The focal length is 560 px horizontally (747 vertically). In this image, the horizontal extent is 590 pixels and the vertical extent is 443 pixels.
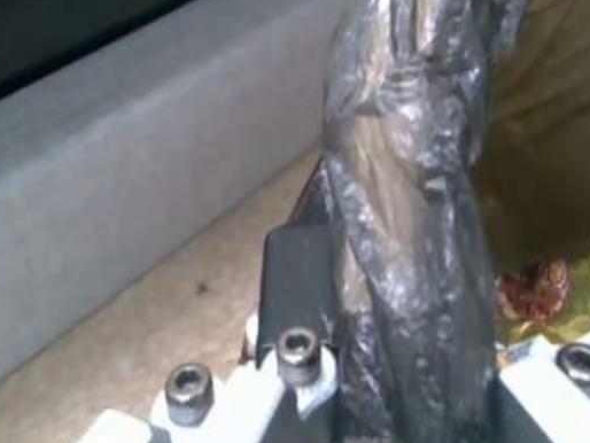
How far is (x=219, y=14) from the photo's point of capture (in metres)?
0.44

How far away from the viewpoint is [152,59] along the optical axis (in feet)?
1.33

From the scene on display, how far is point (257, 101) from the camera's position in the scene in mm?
476

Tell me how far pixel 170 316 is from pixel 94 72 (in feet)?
0.62

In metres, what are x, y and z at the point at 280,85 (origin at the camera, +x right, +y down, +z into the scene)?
(-0.013, -0.089, 0.489)

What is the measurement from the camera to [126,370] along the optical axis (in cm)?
48.2

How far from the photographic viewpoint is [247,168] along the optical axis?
0.53 m

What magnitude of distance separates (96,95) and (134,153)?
0.138ft

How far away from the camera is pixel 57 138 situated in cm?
36.5

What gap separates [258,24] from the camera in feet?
1.48

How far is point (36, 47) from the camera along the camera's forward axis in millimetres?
356

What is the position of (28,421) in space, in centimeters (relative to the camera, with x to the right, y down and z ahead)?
(-21.6, 12.2, 45.3)

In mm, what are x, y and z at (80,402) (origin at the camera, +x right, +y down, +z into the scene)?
(-178, 113, 465)

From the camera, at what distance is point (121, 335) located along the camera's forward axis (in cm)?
49.4
